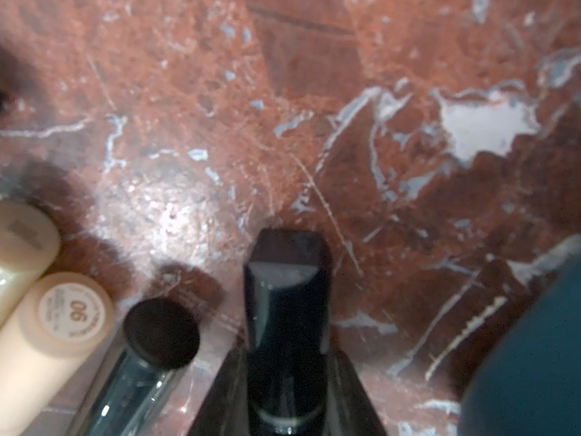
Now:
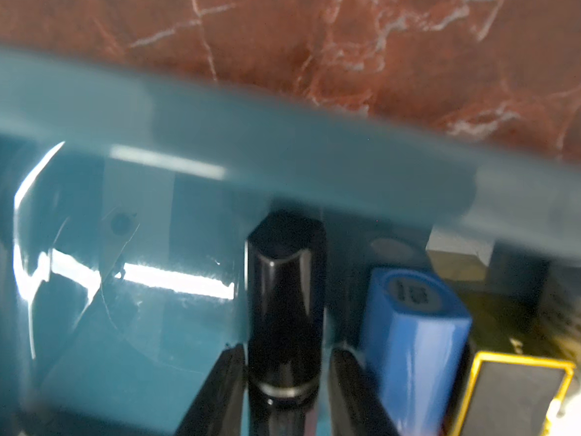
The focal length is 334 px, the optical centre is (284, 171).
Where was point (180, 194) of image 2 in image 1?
out of view
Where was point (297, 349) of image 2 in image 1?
moved
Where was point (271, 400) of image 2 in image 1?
moved
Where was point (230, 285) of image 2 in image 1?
out of view
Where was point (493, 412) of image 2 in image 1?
out of view
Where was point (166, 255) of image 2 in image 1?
out of view
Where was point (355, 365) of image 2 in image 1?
on the gripper
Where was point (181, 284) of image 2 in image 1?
out of view
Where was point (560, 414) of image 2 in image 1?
out of view
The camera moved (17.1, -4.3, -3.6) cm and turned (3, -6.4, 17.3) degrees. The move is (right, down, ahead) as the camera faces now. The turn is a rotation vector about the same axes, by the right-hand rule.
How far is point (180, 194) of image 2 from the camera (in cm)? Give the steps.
Match in image 1: out of view, so can't triangulate
Depth: about 9.1 cm
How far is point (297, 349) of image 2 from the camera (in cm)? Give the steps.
Match in image 1: it moved, so can't triangulate
Depth: about 7.9 cm
